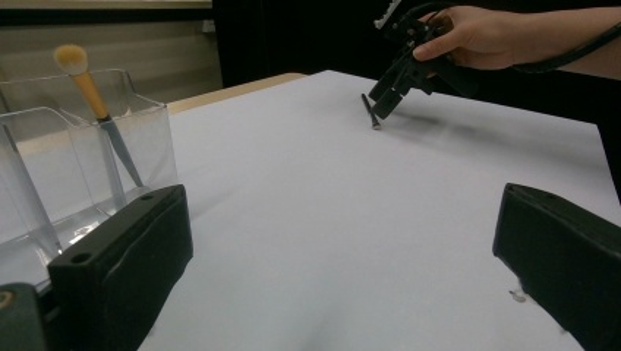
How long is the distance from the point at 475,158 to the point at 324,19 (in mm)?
1163

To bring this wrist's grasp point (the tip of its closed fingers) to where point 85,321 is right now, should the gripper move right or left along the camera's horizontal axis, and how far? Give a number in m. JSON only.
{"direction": "left", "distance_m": 0.050}

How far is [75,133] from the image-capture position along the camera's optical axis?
17.3 cm

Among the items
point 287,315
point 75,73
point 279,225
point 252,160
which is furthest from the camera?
point 252,160

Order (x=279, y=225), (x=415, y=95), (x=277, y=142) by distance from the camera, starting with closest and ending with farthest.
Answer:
1. (x=279, y=225)
2. (x=277, y=142)
3. (x=415, y=95)

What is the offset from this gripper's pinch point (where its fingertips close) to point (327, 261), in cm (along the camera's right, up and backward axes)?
(0.2, -5.2, -10.8)

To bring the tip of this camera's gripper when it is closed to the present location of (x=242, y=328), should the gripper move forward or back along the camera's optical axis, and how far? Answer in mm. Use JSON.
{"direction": "forward", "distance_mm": 59}

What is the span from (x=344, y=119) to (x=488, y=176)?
0.20 metres

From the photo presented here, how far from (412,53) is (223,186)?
11.43 inches

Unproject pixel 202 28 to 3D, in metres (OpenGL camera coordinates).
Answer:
(-0.592, 0.807, -1.732)

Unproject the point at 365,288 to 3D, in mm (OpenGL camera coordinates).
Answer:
(35, -72, -202)

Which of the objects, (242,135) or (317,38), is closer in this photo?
(242,135)

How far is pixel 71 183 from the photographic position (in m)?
0.18

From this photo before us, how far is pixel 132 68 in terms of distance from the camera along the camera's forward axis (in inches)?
58.95

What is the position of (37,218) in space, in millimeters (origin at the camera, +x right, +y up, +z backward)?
(-150, -24, -172)

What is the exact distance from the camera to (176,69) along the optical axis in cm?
169.7

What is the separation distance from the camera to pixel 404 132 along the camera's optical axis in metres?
0.43

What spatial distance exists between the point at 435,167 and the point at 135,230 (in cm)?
33.7

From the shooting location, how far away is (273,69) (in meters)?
1.62

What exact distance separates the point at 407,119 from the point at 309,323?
1.218 ft

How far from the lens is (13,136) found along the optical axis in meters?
0.15

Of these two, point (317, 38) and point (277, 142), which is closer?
point (277, 142)

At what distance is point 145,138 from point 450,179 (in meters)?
0.29

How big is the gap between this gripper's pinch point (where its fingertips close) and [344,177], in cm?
21.0

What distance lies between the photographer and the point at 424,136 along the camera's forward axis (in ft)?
1.40

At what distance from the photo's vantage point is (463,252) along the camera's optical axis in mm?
238
